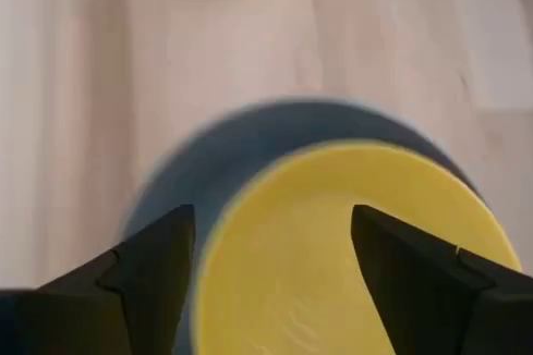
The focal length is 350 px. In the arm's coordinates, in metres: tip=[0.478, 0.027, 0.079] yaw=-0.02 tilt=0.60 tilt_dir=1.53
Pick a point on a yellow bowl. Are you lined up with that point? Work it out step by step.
Yellow bowl: pixel (282, 301)
Where the gripper would land, going straight down: (271, 228)
Error right in the picture ≈ 0.005 m
Error up in the picture ≈ -0.027 m
Picture right, in the arm's axes = (cos(yaw), sin(yaw)) = (cos(-0.02), sin(-0.02)) = (1.000, -0.020)
Picture up, in the arm's axes = (-sin(yaw), cos(yaw)) = (0.020, 1.000)
Move = error right × picture right + error up × picture up = 0.005 × (1.000, -0.020) + (-0.027) × (0.020, 1.000) = (0.004, -0.027) m
Target = tip + move = (0.478, 0.027) + (0.004, -0.027) = (0.482, 0.000) m
Length of the move = √(0.004² + (-0.027)²) = 0.027 m
Lined up (within 0.02 m)? 0.027 ≥ 0.02, so no
